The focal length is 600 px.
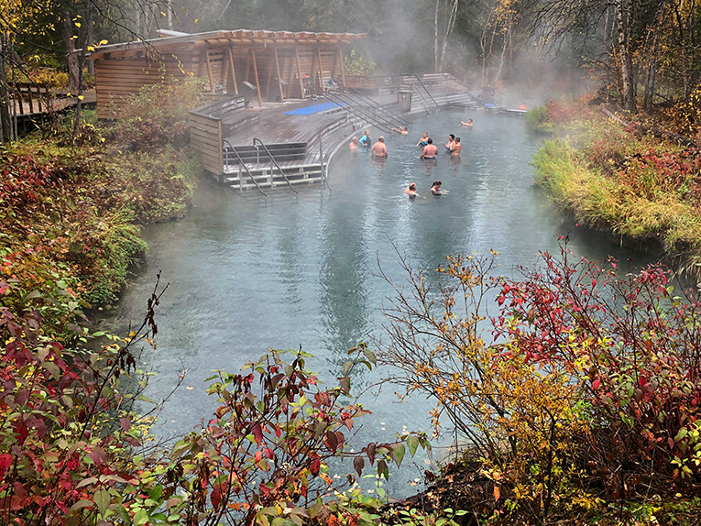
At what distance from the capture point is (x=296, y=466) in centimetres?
399

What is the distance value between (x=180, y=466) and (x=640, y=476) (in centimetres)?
361

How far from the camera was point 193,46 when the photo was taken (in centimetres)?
2785

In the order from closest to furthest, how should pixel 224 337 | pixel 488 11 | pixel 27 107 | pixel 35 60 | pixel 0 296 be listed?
pixel 0 296 < pixel 224 337 < pixel 27 107 < pixel 35 60 < pixel 488 11

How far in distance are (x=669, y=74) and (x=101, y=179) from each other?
74.3ft

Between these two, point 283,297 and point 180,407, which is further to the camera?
point 283,297

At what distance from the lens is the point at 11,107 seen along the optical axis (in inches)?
766

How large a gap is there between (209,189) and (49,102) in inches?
212

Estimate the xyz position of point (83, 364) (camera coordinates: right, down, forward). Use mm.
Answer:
(-1615, 615, 3790)

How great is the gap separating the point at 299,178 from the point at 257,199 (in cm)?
256

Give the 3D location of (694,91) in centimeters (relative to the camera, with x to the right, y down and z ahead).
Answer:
(1126, -563, 1880)

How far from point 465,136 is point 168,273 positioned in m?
23.5

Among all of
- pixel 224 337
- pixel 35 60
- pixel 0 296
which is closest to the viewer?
pixel 0 296

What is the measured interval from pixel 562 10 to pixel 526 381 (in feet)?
44.2

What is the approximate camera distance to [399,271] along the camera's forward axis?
44.5ft

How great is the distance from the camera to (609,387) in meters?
4.78

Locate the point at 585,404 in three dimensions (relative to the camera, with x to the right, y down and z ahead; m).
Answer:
(2.09, 1.26, 5.21)

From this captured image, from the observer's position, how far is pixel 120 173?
17731 mm

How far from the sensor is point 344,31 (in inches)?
2108

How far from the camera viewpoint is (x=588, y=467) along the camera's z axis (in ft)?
17.1

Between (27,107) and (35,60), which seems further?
(35,60)

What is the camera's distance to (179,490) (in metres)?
5.74

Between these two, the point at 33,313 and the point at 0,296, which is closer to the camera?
the point at 33,313
